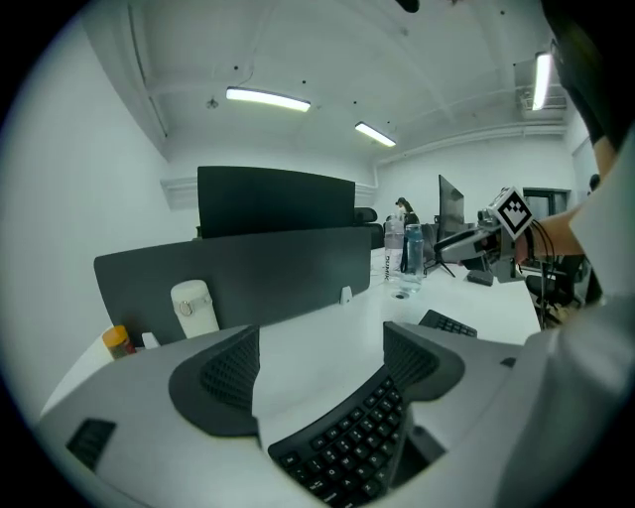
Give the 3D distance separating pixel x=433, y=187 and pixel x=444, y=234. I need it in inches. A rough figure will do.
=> Approx. 133 inches
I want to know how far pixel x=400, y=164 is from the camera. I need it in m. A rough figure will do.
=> Approx. 3.34 metres
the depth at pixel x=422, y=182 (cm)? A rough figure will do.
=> Approx. 297 centimetres
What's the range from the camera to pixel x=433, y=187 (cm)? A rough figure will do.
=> Approx. 277 centimetres
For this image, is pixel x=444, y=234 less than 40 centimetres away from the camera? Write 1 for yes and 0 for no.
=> 0
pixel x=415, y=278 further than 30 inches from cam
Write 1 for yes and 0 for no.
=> 0
